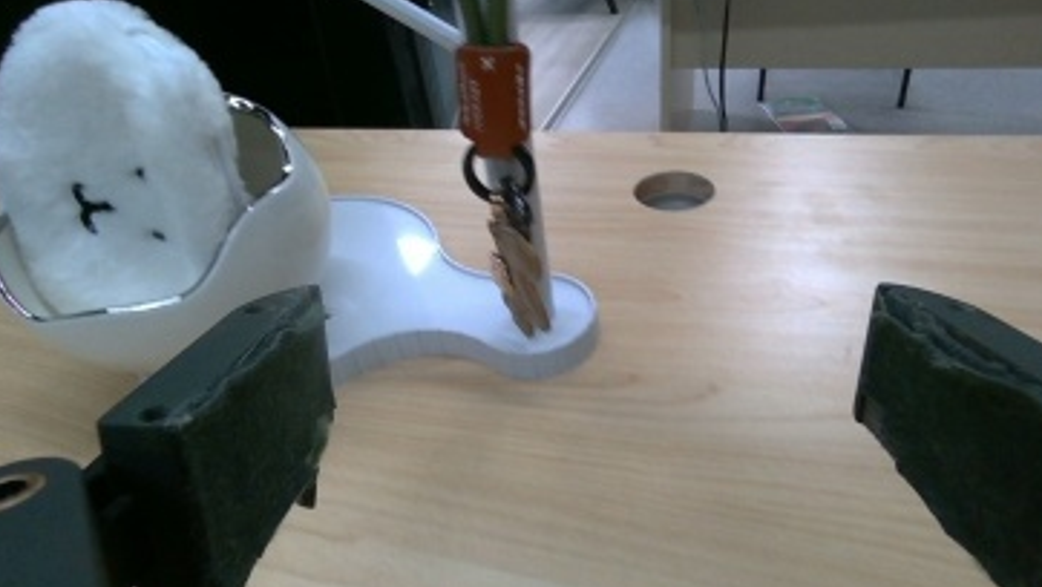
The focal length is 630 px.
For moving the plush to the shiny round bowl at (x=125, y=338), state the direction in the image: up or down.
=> down
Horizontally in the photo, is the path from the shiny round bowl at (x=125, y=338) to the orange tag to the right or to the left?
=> right
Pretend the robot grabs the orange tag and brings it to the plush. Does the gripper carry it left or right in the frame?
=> left
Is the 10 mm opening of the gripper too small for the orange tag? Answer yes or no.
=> yes
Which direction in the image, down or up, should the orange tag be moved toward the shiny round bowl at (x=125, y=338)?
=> down
